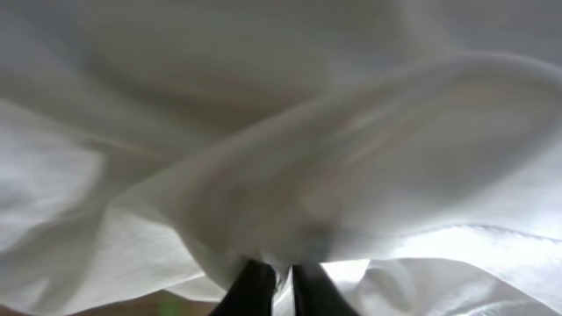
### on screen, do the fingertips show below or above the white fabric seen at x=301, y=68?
below

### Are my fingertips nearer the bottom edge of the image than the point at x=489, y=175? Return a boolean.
true

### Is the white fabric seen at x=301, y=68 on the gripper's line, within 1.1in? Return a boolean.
false

